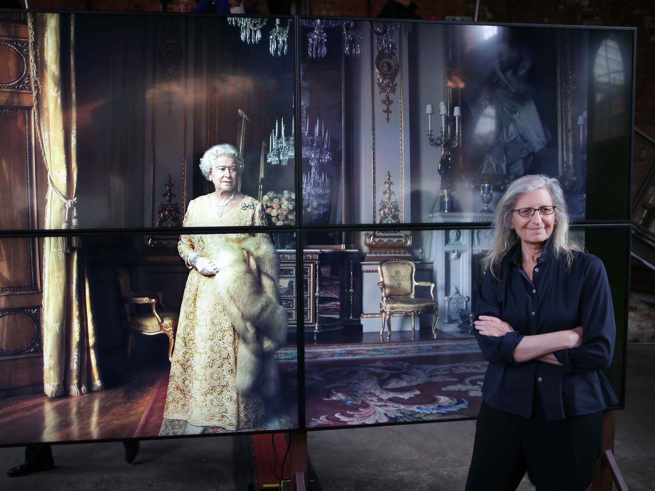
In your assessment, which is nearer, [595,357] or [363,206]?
[595,357]

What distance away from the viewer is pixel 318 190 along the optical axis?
2.29 meters

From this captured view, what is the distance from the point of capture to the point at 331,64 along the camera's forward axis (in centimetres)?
228

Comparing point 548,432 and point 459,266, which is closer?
point 548,432

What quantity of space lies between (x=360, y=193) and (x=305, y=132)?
0.36 m

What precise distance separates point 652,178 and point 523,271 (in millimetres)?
3795

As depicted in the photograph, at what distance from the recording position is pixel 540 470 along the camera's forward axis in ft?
5.40

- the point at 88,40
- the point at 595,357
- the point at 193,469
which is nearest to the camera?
the point at 595,357

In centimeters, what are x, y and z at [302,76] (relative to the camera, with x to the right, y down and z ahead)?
(-11, -74, 226)

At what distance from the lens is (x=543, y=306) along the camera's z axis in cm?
166

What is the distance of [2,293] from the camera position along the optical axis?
2.21 metres

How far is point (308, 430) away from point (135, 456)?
1407 millimetres

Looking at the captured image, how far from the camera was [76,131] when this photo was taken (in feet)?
7.12

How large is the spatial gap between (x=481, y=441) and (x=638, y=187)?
14.4 ft

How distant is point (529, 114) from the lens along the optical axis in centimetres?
244

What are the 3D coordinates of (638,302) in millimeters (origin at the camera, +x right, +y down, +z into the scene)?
(3645, 666, 6077)

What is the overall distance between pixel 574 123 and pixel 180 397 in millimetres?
2227

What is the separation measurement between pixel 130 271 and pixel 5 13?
3.81 ft

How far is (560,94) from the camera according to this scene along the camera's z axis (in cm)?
247

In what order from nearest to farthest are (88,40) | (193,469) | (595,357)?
(595,357)
(88,40)
(193,469)

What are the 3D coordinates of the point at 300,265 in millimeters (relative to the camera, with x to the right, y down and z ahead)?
(-118, 88, 2299)

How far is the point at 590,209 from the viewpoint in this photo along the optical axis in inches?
99.7

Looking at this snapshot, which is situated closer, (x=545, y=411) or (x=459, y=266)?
(x=545, y=411)
